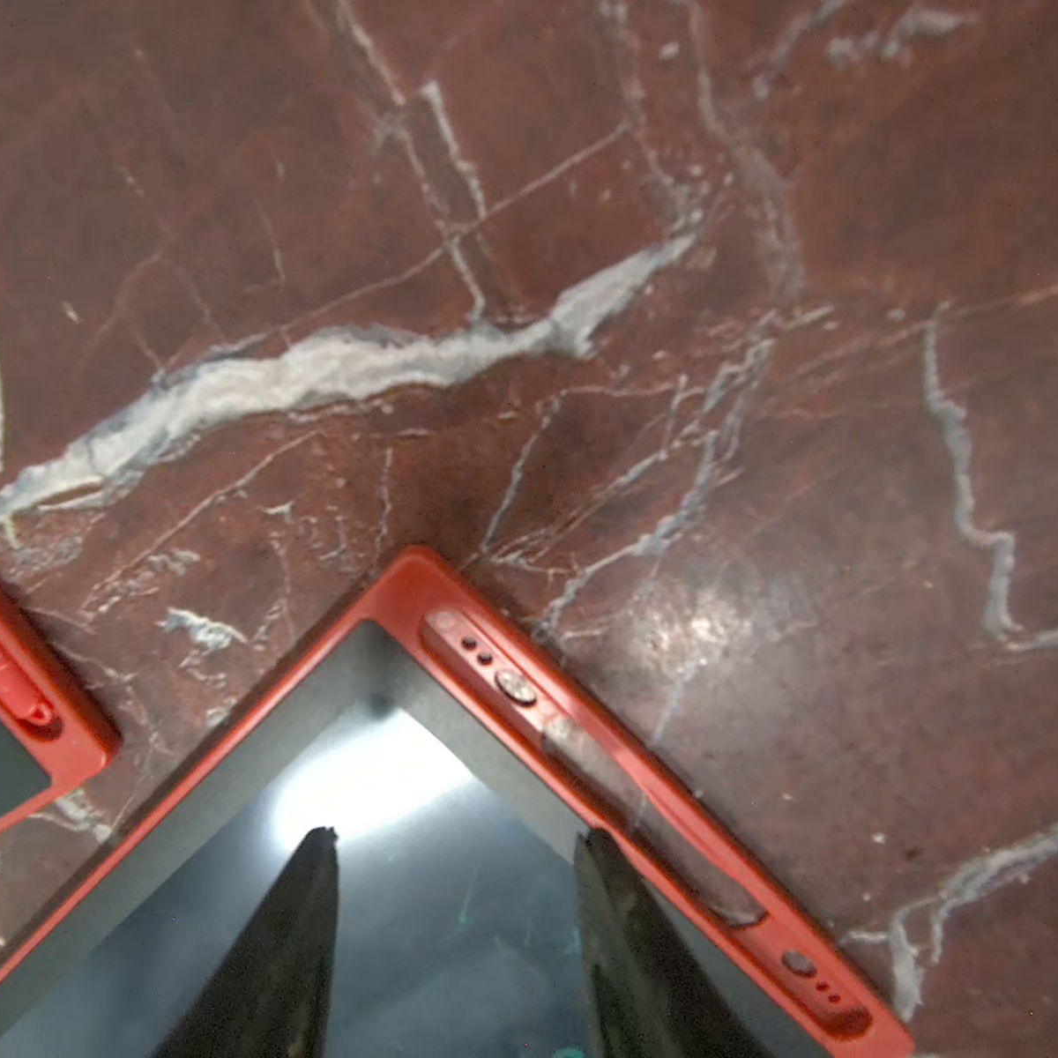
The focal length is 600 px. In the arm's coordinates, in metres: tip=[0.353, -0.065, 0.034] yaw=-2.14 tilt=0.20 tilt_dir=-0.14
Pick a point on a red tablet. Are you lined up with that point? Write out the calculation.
Red tablet: at (424, 740)
Where the gripper would land: (466, 774)
Error right in the picture ≈ -0.007 m
Error up in the picture ≈ 0.006 m
Picture right, in the arm's axes = (cos(yaw), sin(yaw)) = (cos(-2.14), sin(-2.14)) = (-0.539, -0.842)
Picture up, in the arm's axes = (-sin(yaw), cos(yaw)) = (0.842, -0.539)
Move = error right · picture right + error up · picture up = -0.007 · (-0.539, -0.842) + 0.006 · (0.842, -0.539) = (0.009, 0.003) m
Goal = tip + move = (0.353, -0.065) + (0.009, 0.003) = (0.362, -0.062) m
Length of the move = √(0.009² + 0.003²) = 0.009 m
Lined up (within 0.02 m)? 0.009 < 0.02, so yes
